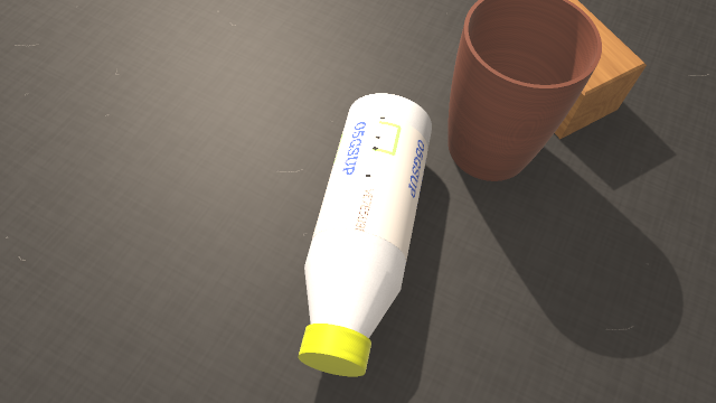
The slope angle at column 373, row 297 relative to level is 44 degrees.
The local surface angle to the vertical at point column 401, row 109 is 77 degrees.
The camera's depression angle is 60 degrees.
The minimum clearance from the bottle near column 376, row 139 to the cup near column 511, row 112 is 1.0 centimetres.
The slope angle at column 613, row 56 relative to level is 0 degrees.
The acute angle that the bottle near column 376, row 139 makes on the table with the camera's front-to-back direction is 8 degrees.
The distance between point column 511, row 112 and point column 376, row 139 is 6.5 centimetres.
